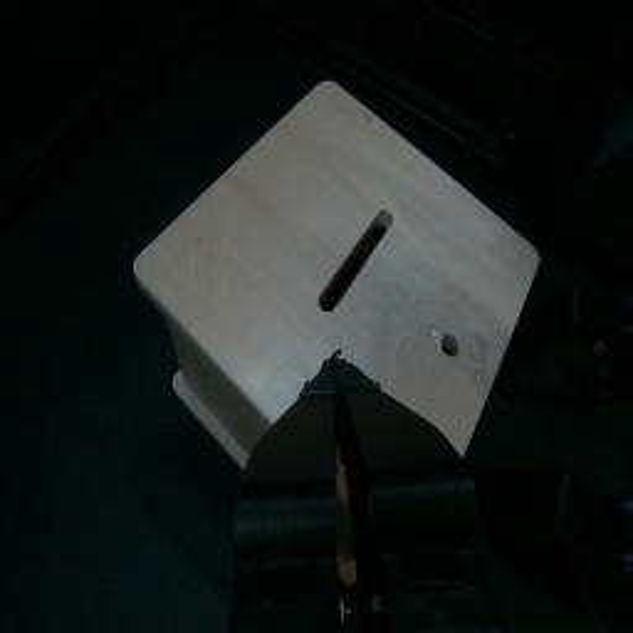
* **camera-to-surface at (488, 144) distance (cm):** 38.7
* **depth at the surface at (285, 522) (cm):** 7.0
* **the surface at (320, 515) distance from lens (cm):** 7.1
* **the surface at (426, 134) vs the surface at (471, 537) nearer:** surface at (471, 537)
